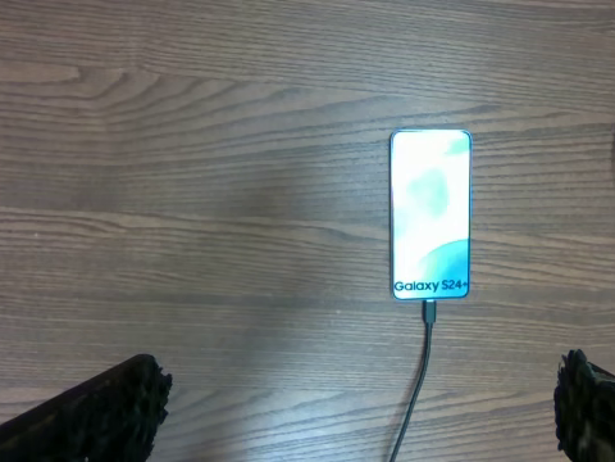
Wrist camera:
how much further forward from the gripper tips to the phone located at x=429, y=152
(Unit: metres)
0.307 meters.
Sideways move to line up with the phone, please. (Unit: metres)
Right 0.058 meters.
